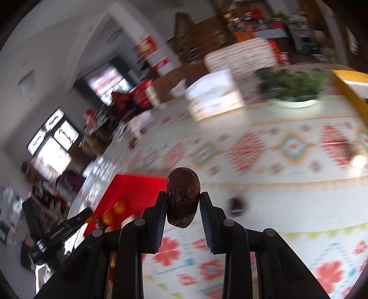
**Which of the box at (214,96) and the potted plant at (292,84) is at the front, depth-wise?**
The potted plant

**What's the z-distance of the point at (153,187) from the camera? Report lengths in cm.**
Around 31.7 centimetres

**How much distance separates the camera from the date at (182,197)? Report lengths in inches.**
Around 4.2 inches

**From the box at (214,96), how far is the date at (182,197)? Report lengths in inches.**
Around 12.3 inches

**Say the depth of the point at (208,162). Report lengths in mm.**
Around 279 millimetres

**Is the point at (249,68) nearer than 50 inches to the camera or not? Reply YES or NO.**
YES

